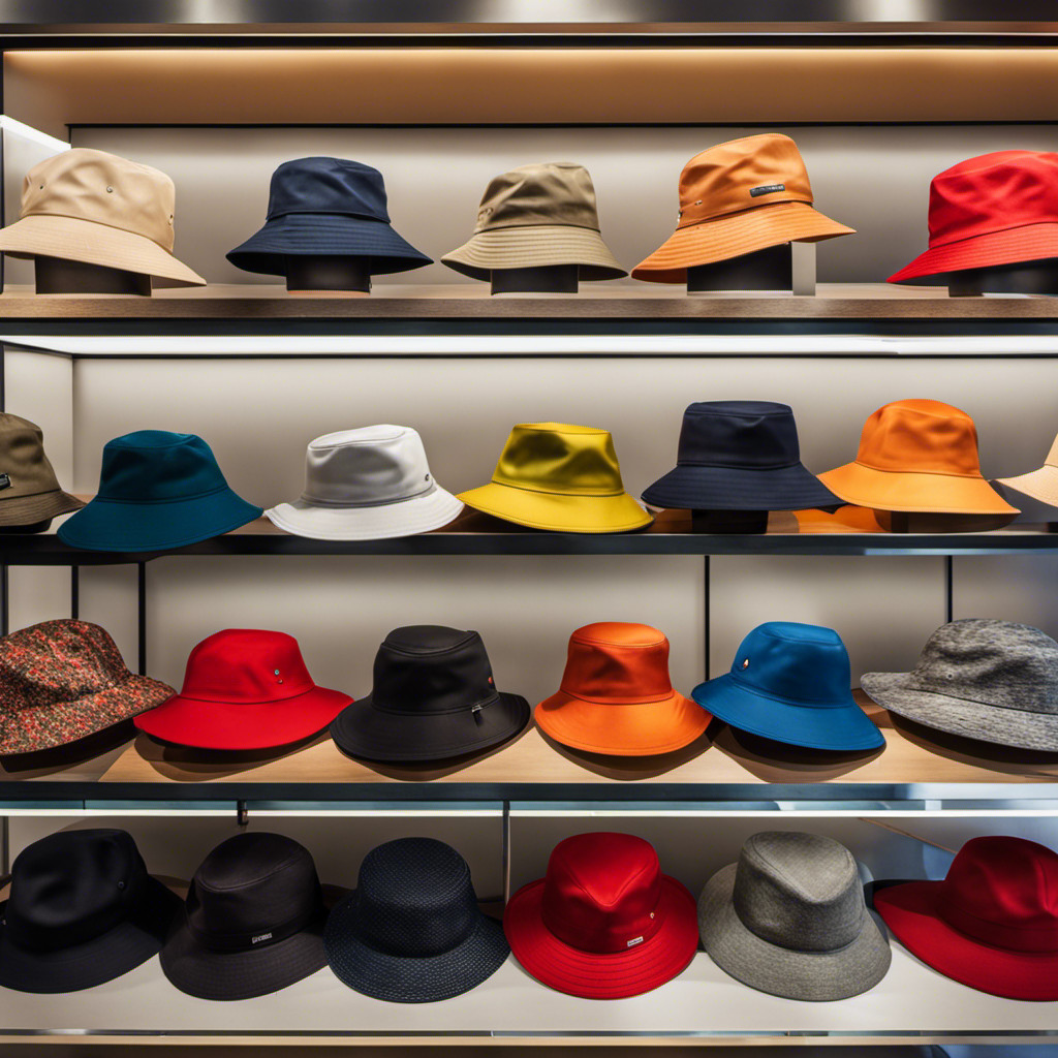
The longest measurement of the white bucket hat near x=366, y=488 is around 1 ft.
The length of the navy textured hat near x=327, y=219 is about 1 ft.
A ruler laid along the yellow bucket hat near x=559, y=481 would read about 1 ft.
